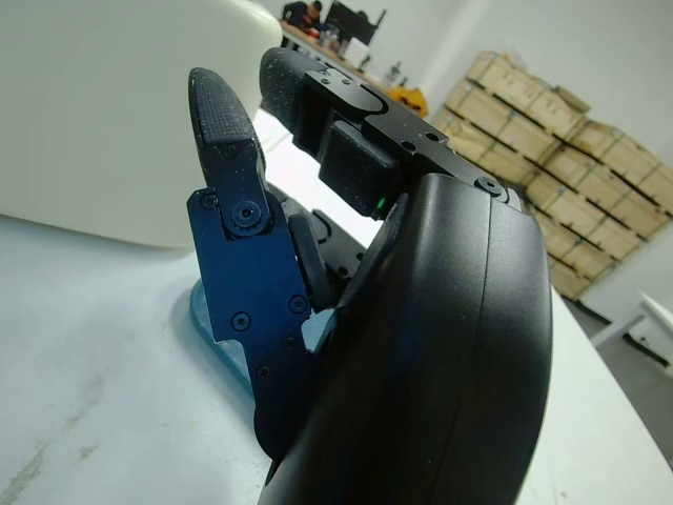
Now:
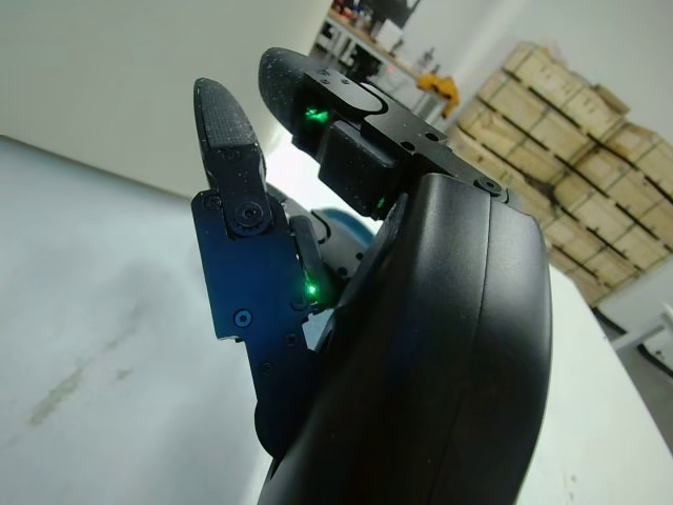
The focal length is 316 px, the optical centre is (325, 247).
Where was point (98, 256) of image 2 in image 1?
[57, 322]
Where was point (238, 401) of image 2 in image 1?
[212, 460]
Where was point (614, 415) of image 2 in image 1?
[600, 417]
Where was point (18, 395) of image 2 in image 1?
out of view
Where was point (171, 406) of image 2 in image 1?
[141, 480]
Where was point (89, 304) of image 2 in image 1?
[49, 377]
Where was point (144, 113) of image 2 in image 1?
[99, 169]
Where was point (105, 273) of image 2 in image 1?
[65, 340]
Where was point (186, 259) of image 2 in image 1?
[153, 313]
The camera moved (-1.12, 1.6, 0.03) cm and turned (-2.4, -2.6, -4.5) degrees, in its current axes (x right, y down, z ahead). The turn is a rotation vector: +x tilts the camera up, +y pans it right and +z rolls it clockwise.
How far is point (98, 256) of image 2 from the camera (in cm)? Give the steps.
Match in image 1: (57, 322)
Lens distortion: small
With the camera's turn undone = (57, 322) rotated by (2.4, 2.6, 4.5) degrees = (78, 286)
Shift in y = 286 - 256 = 30 px
Pixels from centre = 286 - 247 = 39 px
Depth = (focal length · move down - pixels from centre · move ahead) / shift = (316 · 1.6 - 39 · 0.03) / 30 = (505.6 - 1.17) / 30 = 504.43 / 30 = 16.8 cm
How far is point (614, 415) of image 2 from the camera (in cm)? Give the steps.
Match in image 1: (600, 417)
Lens distortion: too large to triangulate
Depth ≈ 34.2 cm
